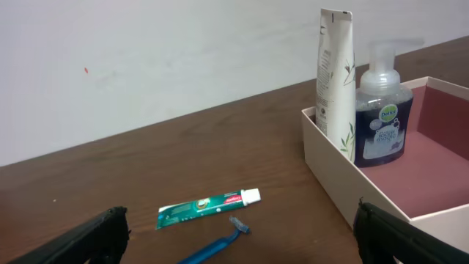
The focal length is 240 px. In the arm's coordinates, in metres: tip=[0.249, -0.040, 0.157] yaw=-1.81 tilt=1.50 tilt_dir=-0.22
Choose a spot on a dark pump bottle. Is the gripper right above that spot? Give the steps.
Dark pump bottle: pixel (385, 98)
Going straight down, the gripper lands: below the picture
Gap right in the picture ≈ 0.169 m
Gap up in the picture ≈ 0.199 m
Picture right, in the arm's axes = (cos(yaw), sin(yaw)) = (cos(-1.81), sin(-1.81)) = (-0.237, -0.972)
Picture up, in the arm's axes = (-sin(yaw), cos(yaw)) = (0.972, -0.237)
Move = gap right · picture right + gap up · picture up = 0.169 · (-0.237, -0.972) + 0.199 · (0.972, -0.237) = (0.153, -0.211) m
Target = tip + move = (0.249, -0.040) + (0.153, -0.211) = (0.402, -0.251) m
Distance to move = √(0.153² + (-0.211)²) = 0.261 m
Lined up (within 0.02 m)? 0.261 ≥ 0.02, so no
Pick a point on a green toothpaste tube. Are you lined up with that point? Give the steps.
Green toothpaste tube: pixel (179, 213)
Going straight down, the gripper lands: below the picture
Gap right in the picture ≈ -0.107 m
Gap up in the picture ≈ 0.156 m
Picture right, in the arm's axes = (cos(yaw), sin(yaw)) = (cos(-1.81), sin(-1.81)) = (-0.237, -0.972)
Picture up, in the arm's axes = (-sin(yaw), cos(yaw)) = (0.972, -0.237)
Move = gap right · picture right + gap up · picture up = -0.107 · (-0.237, -0.972) + 0.156 · (0.972, -0.237) = (0.177, 0.067) m
Target = tip + move = (0.249, -0.040) + (0.177, 0.067) = (0.426, 0.027) m
Distance to move = √(0.177² + 0.067²) = 0.189 m
Lined up (within 0.02 m)? 0.189 ≥ 0.02, so no
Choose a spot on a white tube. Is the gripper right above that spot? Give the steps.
White tube: pixel (335, 57)
Going straight down, the gripper lands: below the picture
Gap right in the picture ≈ 0.101 m
Gap up in the picture ≈ 0.174 m
Picture right, in the arm's axes = (cos(yaw), sin(yaw)) = (cos(-1.81), sin(-1.81)) = (-0.237, -0.972)
Picture up, in the arm's axes = (-sin(yaw), cos(yaw)) = (0.972, -0.237)
Move = gap right · picture right + gap up · picture up = 0.101 · (-0.237, -0.972) + 0.174 · (0.972, -0.237) = (0.145, -0.139) m
Target = tip + move = (0.249, -0.040) + (0.145, -0.139) = (0.394, -0.179) m
Distance to move = √(0.145² + (-0.139)²) = 0.201 m
Lined up (within 0.02 m)? 0.201 ≥ 0.02, so no
